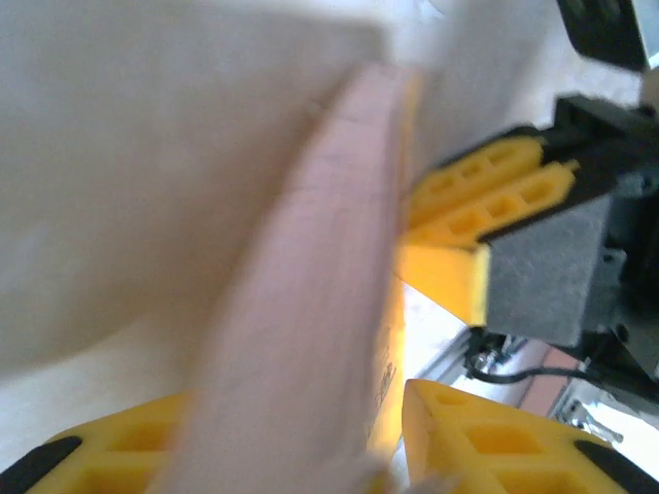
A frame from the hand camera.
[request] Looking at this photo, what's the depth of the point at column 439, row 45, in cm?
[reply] approximately 14.1 cm
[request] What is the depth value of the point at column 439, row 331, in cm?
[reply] approximately 26.7 cm
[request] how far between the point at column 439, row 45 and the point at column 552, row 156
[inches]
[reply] approximately 2.2 in
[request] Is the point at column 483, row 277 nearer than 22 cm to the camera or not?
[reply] yes
